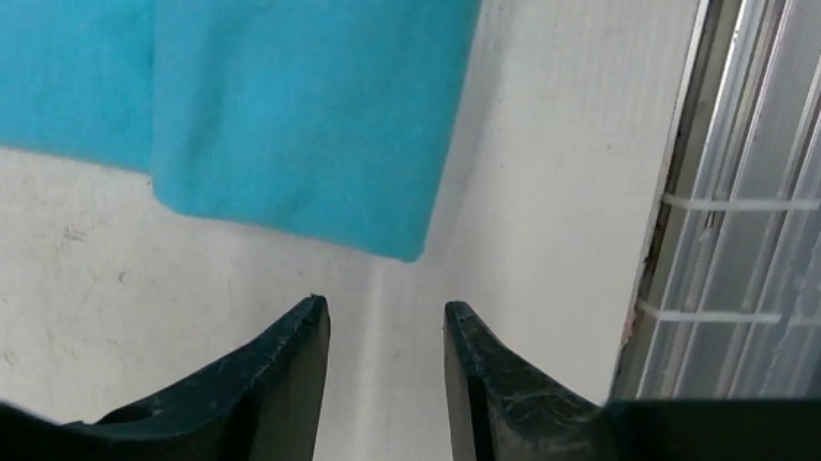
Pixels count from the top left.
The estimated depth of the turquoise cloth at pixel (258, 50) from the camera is 6.6 in.
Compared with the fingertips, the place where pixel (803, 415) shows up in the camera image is lower.
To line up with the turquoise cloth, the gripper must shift left.
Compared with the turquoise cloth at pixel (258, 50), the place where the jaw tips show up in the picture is lower.
